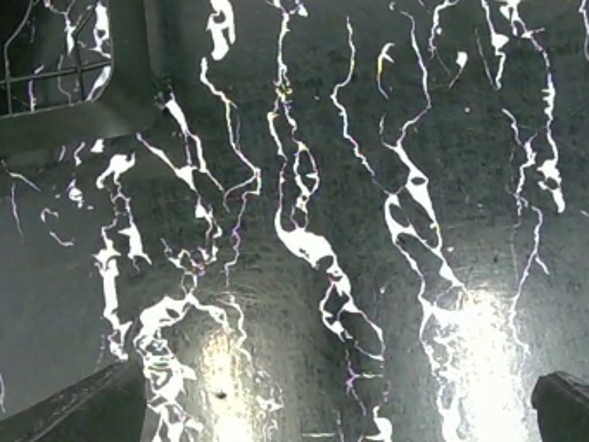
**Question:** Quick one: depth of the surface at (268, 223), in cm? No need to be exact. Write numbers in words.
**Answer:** Thirty-four centimetres

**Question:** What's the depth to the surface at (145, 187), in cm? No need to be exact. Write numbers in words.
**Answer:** Thirty-five centimetres

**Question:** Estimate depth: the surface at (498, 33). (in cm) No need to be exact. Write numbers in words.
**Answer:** Thirty-four centimetres

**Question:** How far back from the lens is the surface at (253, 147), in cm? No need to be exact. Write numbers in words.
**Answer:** Thirty-five centimetres

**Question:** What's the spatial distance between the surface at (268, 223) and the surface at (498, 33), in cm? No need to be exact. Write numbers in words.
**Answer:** Fifteen centimetres

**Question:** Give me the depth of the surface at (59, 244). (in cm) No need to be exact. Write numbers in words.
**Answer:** Thirty-five centimetres

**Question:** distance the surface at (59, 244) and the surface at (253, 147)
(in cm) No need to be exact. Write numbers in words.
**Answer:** Eleven centimetres

